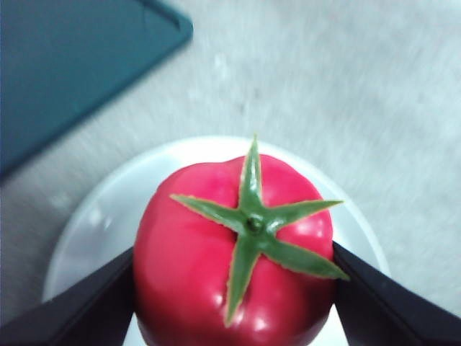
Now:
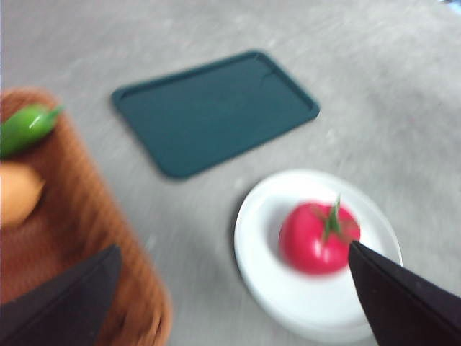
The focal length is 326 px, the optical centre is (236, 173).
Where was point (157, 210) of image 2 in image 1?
out of view
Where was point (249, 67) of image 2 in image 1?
out of view
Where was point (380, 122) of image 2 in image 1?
[290, 26]
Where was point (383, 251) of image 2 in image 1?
[344, 241]
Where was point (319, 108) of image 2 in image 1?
[192, 23]
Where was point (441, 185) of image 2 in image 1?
[394, 100]
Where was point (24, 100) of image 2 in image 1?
out of view
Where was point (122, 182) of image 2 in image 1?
out of view
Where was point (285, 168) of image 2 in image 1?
[153, 142]
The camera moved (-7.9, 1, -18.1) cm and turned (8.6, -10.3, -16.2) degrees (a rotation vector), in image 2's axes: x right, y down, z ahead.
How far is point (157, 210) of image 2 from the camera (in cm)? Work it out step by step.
Same point in image 1: out of view, so can't triangulate
Estimated depth ≈ 35.9 cm
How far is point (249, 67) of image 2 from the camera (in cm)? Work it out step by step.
Same point in image 1: out of view, so can't triangulate
Estimated depth ≈ 53.0 cm
